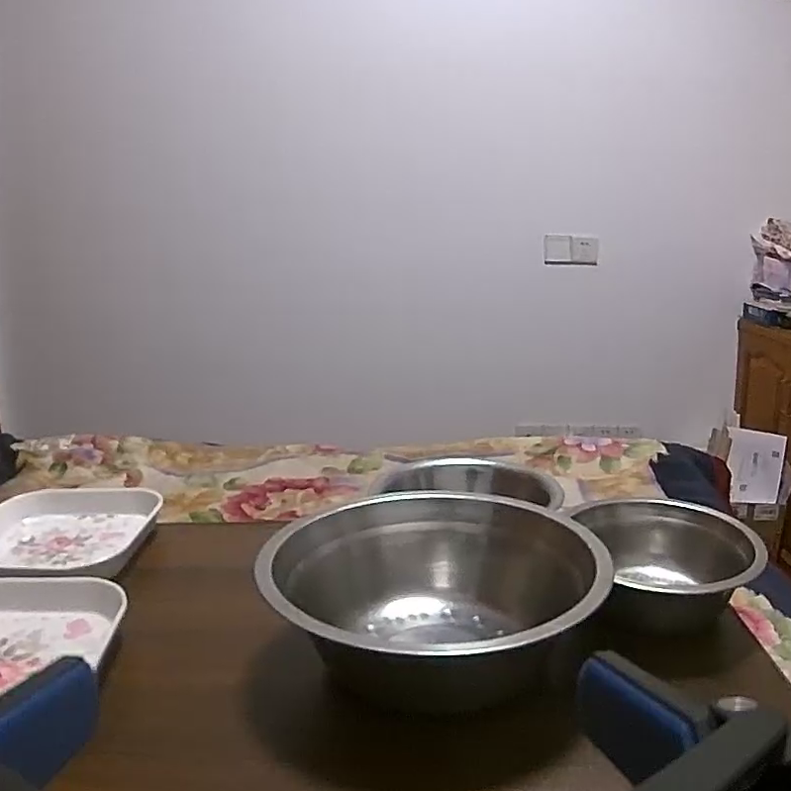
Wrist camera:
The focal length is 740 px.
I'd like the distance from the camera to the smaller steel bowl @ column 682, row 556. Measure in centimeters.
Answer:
43.1 cm
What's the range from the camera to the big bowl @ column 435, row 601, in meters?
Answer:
0.419 m
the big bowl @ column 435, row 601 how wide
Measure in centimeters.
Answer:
14.7 cm
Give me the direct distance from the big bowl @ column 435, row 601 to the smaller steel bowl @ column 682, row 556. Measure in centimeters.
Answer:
16.5 cm
